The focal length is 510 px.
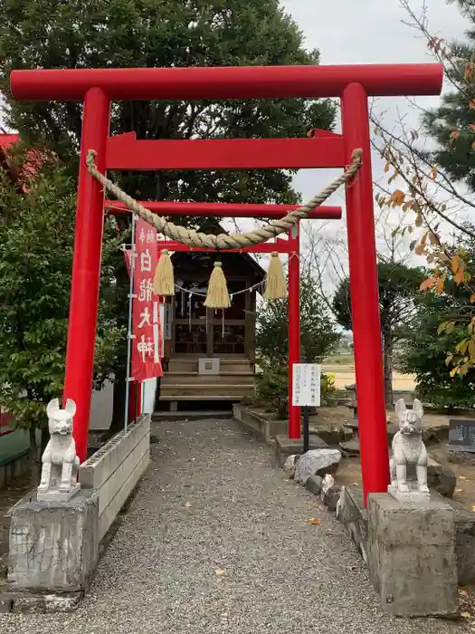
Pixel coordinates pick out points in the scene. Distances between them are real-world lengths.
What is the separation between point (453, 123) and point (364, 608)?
5.77m

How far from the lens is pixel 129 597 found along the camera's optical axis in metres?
3.53

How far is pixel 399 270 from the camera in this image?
11875mm

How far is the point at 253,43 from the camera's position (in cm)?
841

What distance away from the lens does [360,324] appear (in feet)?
13.6

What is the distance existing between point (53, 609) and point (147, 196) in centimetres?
725

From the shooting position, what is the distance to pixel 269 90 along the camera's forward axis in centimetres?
435

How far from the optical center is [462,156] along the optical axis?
23.5ft

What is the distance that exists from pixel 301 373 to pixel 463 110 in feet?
13.3

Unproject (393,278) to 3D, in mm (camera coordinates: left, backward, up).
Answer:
(-3633, -11914, 898)

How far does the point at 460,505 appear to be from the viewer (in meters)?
4.57

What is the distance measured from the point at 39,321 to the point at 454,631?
15.2ft

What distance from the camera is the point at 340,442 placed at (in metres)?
8.76

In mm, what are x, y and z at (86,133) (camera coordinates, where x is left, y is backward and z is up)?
(1292, -4363, 1566)

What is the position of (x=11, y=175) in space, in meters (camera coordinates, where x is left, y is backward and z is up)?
(3.66, -8.27, 2.29)

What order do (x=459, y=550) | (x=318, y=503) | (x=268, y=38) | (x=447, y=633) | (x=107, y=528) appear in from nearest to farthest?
(x=447, y=633) < (x=459, y=550) < (x=107, y=528) < (x=318, y=503) < (x=268, y=38)

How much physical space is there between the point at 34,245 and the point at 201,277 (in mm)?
8258

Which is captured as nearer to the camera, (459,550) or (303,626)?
(303,626)

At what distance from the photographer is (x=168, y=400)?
13.0m

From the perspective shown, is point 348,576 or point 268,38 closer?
point 348,576

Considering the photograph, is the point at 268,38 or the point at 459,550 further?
the point at 268,38

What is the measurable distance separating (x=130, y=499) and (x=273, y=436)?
12.3ft

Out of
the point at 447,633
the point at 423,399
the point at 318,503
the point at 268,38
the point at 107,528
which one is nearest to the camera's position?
the point at 447,633
